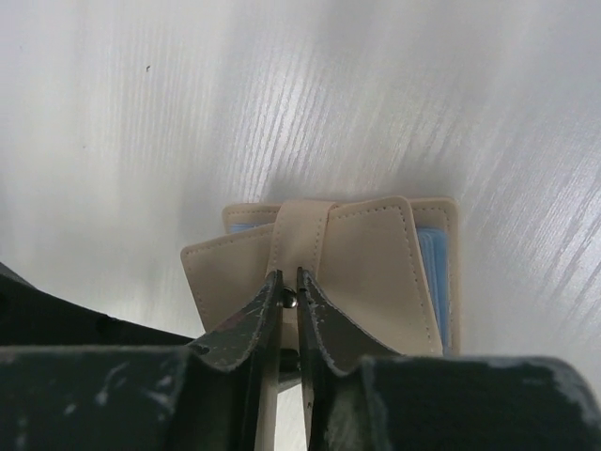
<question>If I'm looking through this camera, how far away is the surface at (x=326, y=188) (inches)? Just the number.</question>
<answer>6.0</answer>
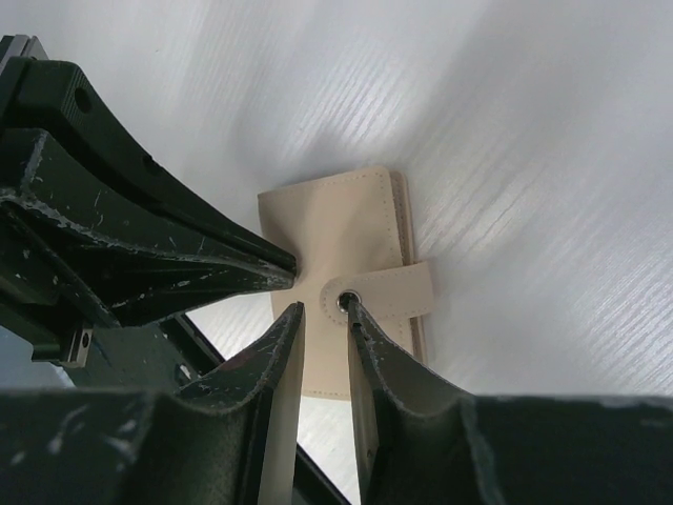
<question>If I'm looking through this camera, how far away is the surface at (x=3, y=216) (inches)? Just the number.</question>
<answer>4.3</answer>
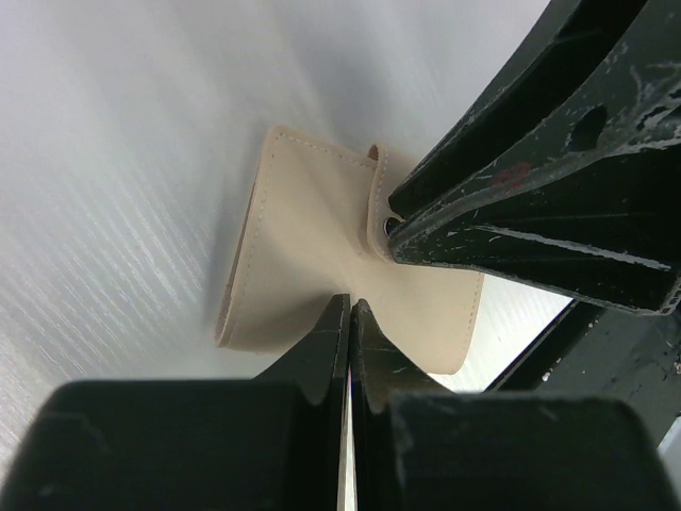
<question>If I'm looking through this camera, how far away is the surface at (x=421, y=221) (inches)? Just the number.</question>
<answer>5.0</answer>
